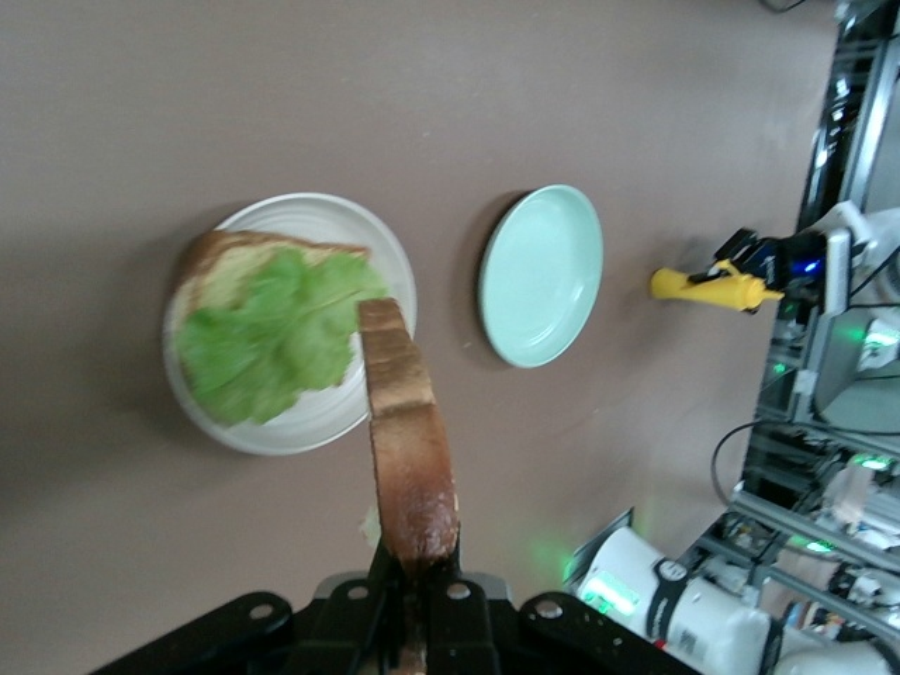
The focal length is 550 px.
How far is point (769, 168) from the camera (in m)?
1.048
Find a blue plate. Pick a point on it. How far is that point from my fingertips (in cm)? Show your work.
Where the fingertips would meet: pixel (420, 549), depth ≈ 16.4 cm
Blue plate: pixel (542, 267), depth ≈ 62.1 cm
Ahead = object depth - fingertip depth = 62.1 - 16.4 = 45.7 cm
Right of the fingertips ≈ 11.0 cm
Down from the fingertips ≈ -14.8 cm
Distance = √(ahead² + right² + down²) = √(45.7² + 11.0² + (-14.8)²) = 49.3 cm
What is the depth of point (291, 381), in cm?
40.0
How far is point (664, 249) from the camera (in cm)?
82.9
